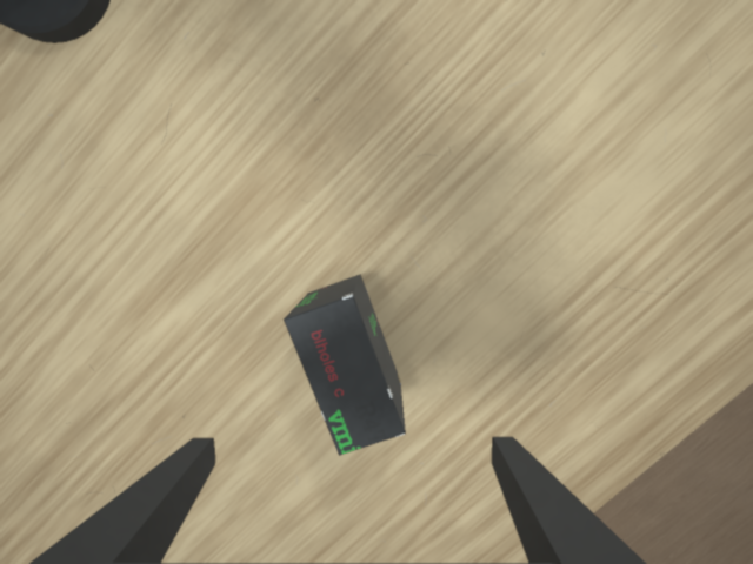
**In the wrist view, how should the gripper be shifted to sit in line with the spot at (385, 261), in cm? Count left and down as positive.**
[-1.3, -3.9]

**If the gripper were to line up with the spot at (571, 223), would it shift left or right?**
right

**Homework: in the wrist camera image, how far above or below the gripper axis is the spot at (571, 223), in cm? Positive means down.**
-6.7

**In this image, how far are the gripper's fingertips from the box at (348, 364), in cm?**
9.6

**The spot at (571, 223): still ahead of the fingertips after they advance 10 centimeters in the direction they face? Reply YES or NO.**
YES.

